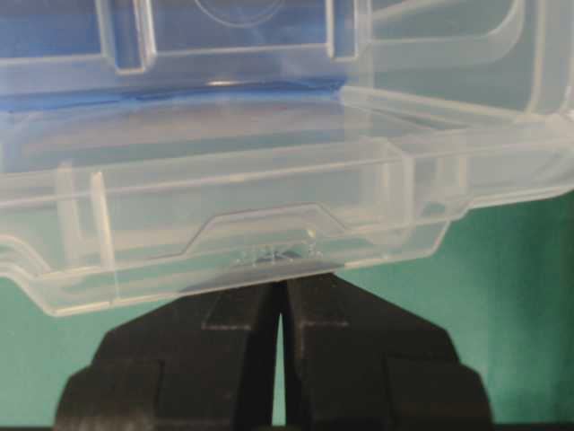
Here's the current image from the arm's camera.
Q: The spot at pixel 539,222 and the spot at pixel 525,312: distance (centimetres)? Reply in plain English.
A: In the real scene, the spot at pixel 539,222 and the spot at pixel 525,312 are separated by 5.1 cm, point to point.
Q: distance from the spot at pixel 513,270 to the spot at pixel 568,317 (centimetres)? Reply in plain English.
A: A straight line from the spot at pixel 513,270 to the spot at pixel 568,317 would be 4.6 cm long.
Q: how far away is the spot at pixel 525,312 from the camera in this shot
[centimetres] Reply in plain English.
A: The camera is separated from the spot at pixel 525,312 by 31.8 cm.
Q: Would you say the spot at pixel 568,317 lies more than 20 cm from where the camera is? Write 1 for yes and 0 for no.
A: 1
Q: Guess how far the spot at pixel 539,222 is from the lens. [centimetres] Reply in plain English.
A: From the viewpoint of this photo, the spot at pixel 539,222 is 30.5 cm away.
